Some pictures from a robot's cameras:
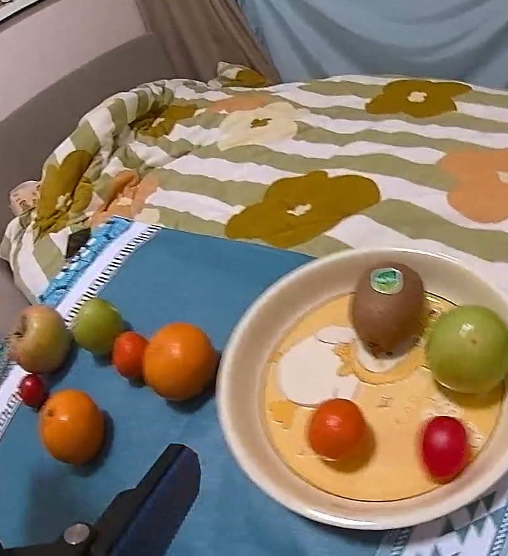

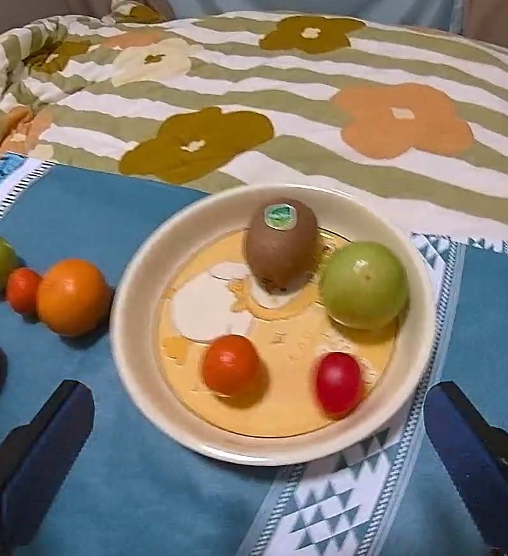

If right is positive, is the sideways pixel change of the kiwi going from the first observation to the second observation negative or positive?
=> Negative
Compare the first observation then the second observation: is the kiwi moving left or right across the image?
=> Left
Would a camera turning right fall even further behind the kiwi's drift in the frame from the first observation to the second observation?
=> Yes
